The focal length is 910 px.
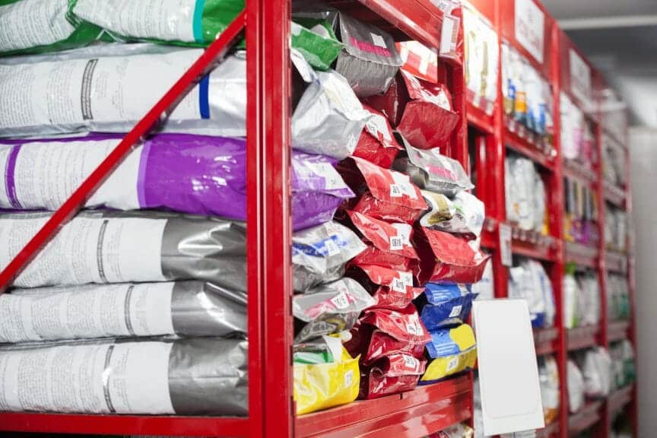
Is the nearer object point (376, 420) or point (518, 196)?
point (376, 420)

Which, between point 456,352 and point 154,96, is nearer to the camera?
point 154,96

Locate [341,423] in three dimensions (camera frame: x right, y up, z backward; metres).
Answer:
(0.04, -0.54, -2.39)

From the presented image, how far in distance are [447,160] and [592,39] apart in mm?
5088

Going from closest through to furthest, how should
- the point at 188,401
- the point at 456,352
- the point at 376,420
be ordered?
the point at 188,401
the point at 376,420
the point at 456,352

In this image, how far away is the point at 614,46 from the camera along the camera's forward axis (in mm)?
8047

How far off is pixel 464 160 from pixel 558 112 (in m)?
2.37

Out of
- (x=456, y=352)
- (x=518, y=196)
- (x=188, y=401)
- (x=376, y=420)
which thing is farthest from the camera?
(x=518, y=196)

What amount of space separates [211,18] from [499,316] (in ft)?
5.37

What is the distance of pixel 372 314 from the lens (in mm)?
2723

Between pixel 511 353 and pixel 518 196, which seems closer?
pixel 511 353

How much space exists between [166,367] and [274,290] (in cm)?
32

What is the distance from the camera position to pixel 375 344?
2729 mm

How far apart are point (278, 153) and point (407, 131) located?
1.06 m

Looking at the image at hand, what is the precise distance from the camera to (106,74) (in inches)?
90.9

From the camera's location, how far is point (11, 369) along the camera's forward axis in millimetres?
2316

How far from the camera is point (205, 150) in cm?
221

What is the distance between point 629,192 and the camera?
27.0ft

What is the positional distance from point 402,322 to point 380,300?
6.2 inches

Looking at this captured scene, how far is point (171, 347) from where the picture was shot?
217 cm

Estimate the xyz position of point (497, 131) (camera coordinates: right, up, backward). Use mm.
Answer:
(831, 428, -4457)

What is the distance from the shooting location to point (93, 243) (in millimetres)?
2250

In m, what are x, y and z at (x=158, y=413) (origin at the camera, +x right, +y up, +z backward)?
(-0.41, -0.47, -2.17)
